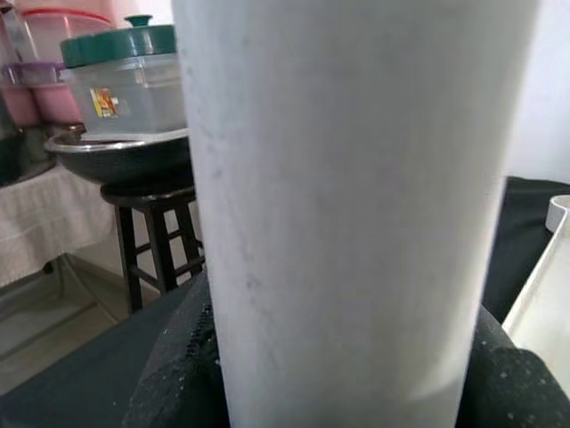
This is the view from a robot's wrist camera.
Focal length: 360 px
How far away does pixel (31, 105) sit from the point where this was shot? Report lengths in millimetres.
Approx. 801 millimetres.
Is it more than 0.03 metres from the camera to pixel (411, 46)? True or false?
True.
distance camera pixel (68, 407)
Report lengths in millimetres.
Approx. 224 millimetres.
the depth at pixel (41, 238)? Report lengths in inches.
Approx. 36.3 inches.
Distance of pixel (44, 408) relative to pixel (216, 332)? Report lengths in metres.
Approx. 0.238 metres.
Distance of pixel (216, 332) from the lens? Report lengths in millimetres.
Approx. 61 millimetres.
